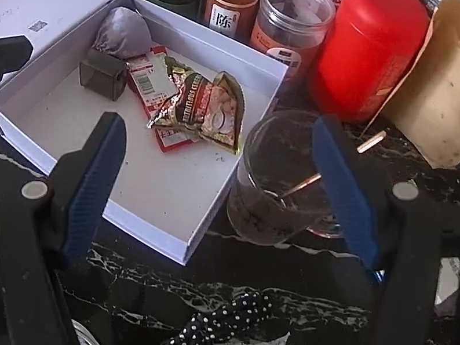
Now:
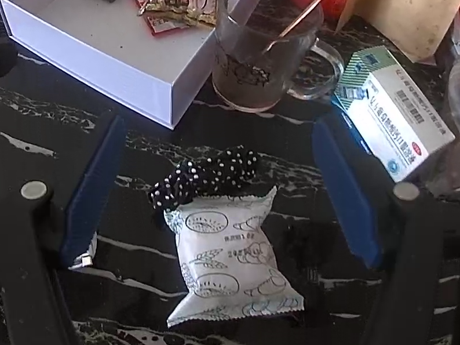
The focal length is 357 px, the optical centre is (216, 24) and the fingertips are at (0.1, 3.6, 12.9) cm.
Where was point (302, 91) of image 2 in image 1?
[322, 230]
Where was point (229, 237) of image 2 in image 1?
out of view
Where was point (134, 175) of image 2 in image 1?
[145, 313]
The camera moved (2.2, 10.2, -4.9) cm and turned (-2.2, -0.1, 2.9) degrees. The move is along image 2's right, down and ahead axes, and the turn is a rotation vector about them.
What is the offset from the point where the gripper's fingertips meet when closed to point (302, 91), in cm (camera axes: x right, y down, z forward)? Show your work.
Same point in image 1: (322, 230)
Lens distortion: too large to triangulate
Depth ≈ 32.2 cm
Right of the camera ≈ 8.0 cm
Down from the camera ≈ 6.3 cm
From the fingertips = (right, down, depth) − fingertips = (8.0, 6.3, 32.2) − (0.1, 3.6, 12.9) = (7.9, 2.7, 19.3) cm
Between the fingers? no
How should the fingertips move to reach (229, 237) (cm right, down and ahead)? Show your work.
Same point in image 1: out of view, so can't triangulate
Depth ≈ 19.9 cm
Right of the camera ≈ 0.8 cm
Down from the camera ≈ 13.6 cm
From the fingertips = (right, down, depth) − fingertips = (0.8, 13.6, 19.9) − (0.1, 3.6, 12.9) = (0.7, 10.0, 7.0) cm
Between the fingers? no
